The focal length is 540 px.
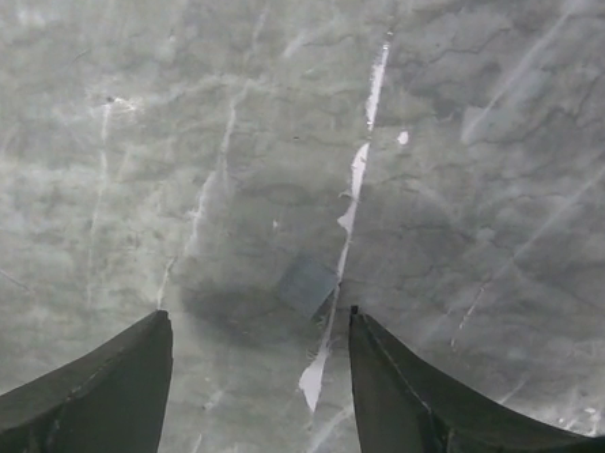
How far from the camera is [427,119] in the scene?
12.3 cm

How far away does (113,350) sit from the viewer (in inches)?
4.23

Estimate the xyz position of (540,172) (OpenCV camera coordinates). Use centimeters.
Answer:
(5.4, -1.2, 12.4)

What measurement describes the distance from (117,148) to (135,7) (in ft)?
0.116

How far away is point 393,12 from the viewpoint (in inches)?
4.55

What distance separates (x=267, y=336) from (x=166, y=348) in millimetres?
34

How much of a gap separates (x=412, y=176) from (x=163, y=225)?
68 mm

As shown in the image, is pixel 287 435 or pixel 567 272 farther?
pixel 287 435

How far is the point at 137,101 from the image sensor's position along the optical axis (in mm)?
133

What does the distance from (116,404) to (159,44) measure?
8.2cm

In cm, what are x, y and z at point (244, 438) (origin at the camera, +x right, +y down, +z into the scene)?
(-2.0, 7.2, 17.7)

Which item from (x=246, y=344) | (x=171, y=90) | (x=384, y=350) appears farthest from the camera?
(x=246, y=344)

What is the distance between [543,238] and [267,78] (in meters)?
0.076

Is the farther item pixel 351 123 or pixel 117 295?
pixel 117 295

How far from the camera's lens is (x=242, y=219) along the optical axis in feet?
0.466

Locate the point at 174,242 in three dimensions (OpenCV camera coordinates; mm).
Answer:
(-36, 5, 149)

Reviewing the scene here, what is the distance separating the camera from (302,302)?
15.0 centimetres

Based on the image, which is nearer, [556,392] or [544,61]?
[544,61]

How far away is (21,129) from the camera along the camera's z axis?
14.2 centimetres

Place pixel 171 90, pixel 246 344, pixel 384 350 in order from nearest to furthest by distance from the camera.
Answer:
pixel 384 350 < pixel 171 90 < pixel 246 344

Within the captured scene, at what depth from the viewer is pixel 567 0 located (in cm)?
10.9

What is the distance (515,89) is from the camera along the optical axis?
0.118 m
